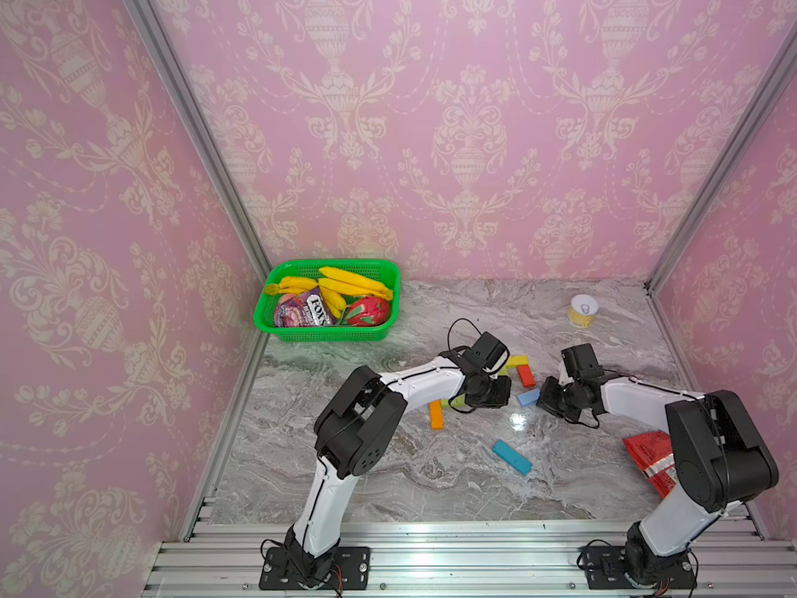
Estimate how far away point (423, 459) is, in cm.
89.2
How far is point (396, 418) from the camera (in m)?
0.540
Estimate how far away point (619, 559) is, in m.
0.758
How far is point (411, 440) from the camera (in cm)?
92.2
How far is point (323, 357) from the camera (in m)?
1.066
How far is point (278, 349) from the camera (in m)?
1.086
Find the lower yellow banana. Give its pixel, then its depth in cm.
(335, 304), 111.3 cm
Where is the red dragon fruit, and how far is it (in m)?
(366, 311), 1.052 m
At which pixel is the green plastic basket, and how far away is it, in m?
(265, 312), 1.072 m
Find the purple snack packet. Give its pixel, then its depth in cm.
(310, 310), 107.5 cm
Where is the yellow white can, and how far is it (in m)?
(583, 307), 1.099 m
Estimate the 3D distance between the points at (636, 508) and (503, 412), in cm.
33.5
